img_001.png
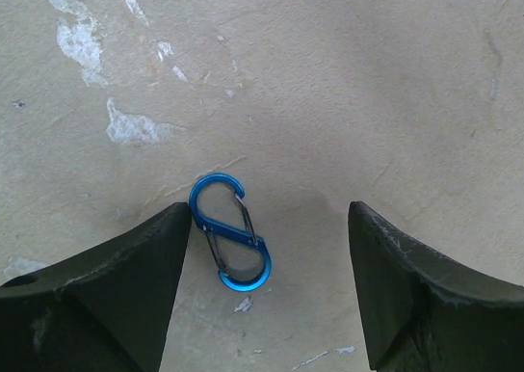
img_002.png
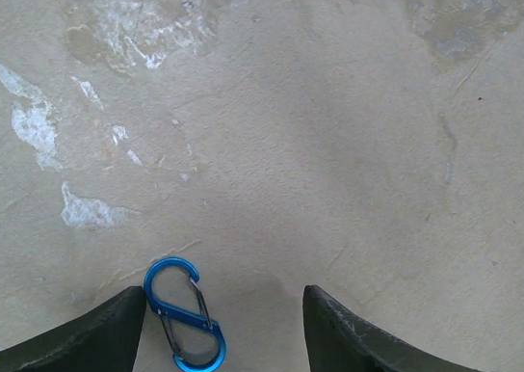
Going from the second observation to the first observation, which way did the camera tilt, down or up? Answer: Down
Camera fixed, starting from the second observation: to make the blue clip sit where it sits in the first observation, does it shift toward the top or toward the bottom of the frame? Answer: Toward the top
